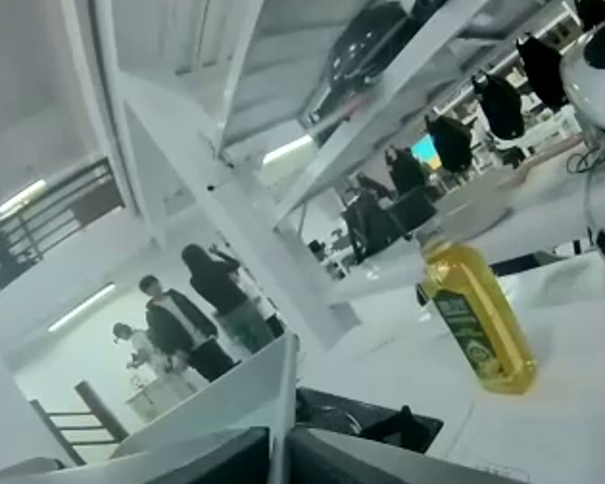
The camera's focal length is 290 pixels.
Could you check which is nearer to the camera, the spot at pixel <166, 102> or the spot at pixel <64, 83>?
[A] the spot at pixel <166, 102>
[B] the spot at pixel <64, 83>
A

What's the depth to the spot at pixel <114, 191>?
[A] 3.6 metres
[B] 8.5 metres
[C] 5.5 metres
A

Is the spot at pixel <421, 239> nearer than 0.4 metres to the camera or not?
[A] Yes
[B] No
A

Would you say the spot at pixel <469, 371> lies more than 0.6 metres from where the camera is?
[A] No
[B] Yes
A

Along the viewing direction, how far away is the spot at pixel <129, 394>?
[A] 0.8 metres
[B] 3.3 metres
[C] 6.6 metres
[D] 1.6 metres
B

